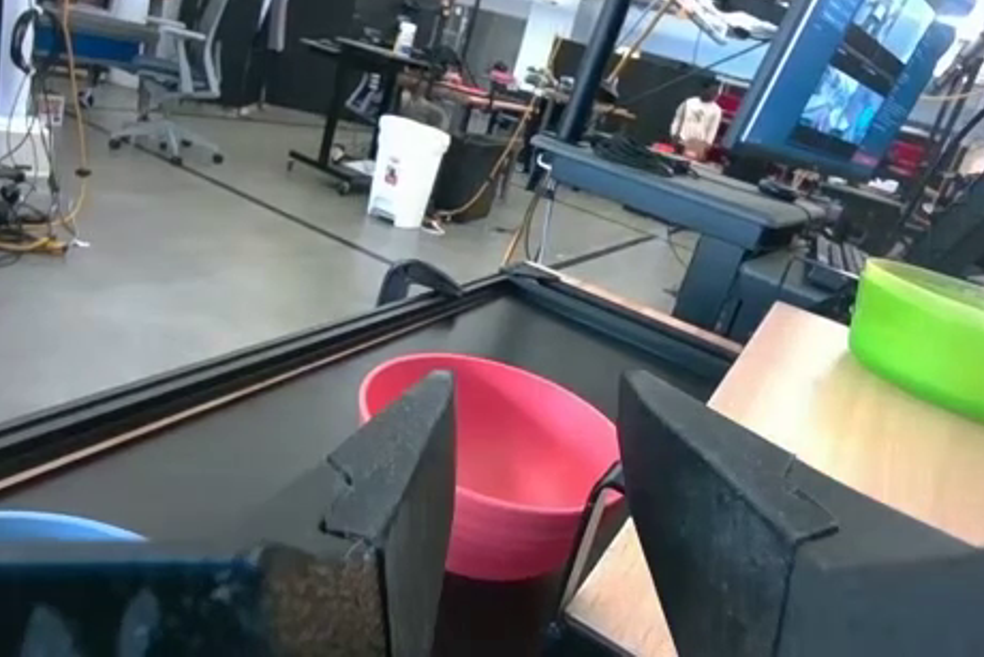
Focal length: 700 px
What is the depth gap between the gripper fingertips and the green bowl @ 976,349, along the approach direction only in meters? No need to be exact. 0.21
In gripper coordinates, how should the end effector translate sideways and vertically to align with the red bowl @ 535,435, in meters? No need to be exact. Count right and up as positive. 0.03, -0.18
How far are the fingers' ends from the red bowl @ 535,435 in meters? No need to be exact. 0.33
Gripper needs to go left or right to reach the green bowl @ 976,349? right
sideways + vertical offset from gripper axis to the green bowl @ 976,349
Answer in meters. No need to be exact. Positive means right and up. 0.24, -0.09
